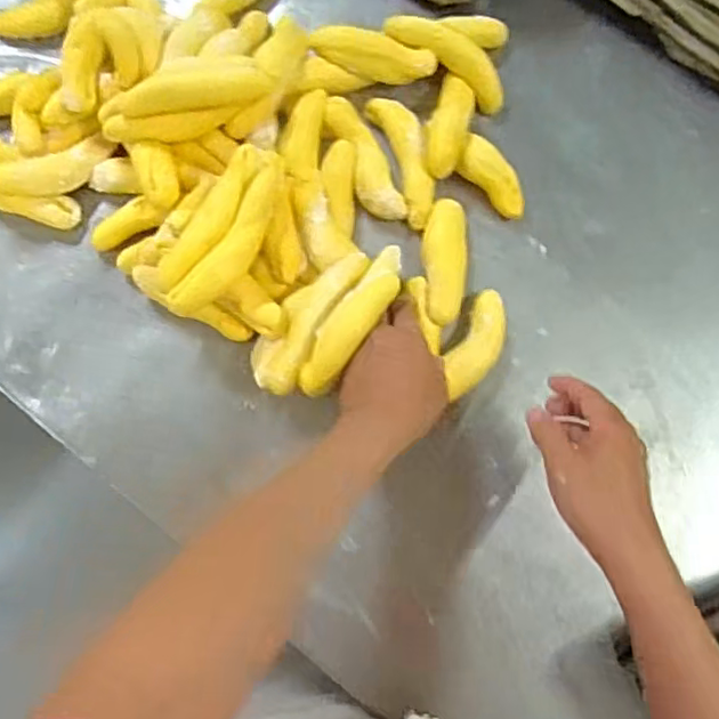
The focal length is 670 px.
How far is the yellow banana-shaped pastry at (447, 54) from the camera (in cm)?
64.7
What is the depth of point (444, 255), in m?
0.613
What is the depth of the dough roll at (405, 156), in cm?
63.8
